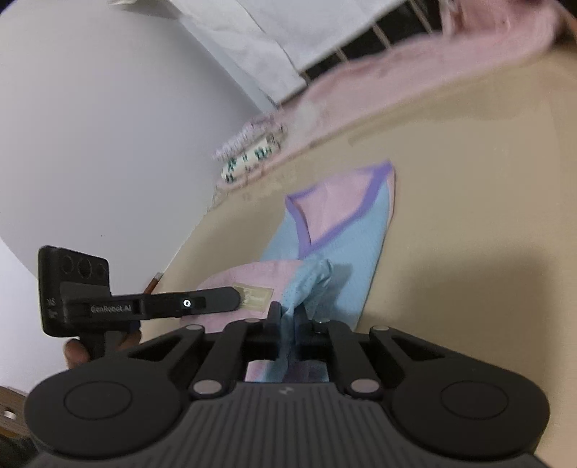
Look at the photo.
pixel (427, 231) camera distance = 20.0 cm
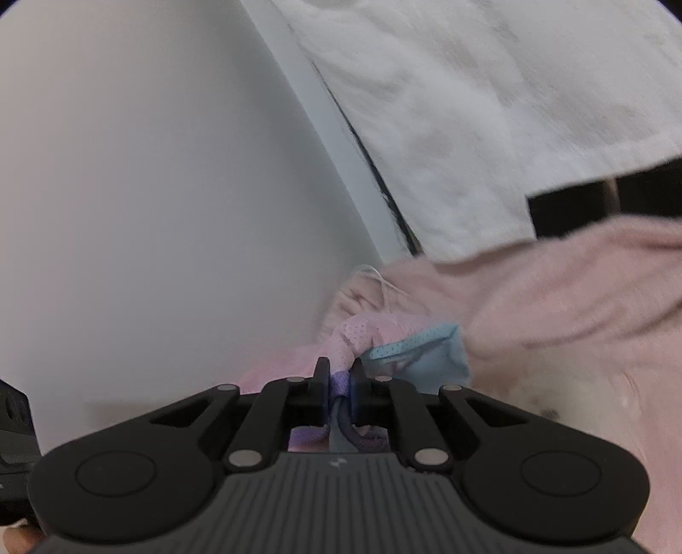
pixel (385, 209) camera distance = 53.4 cm
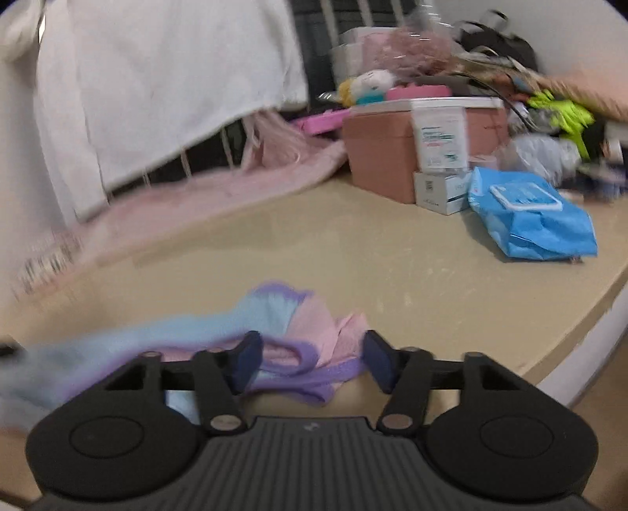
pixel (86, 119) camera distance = 57.1 cm
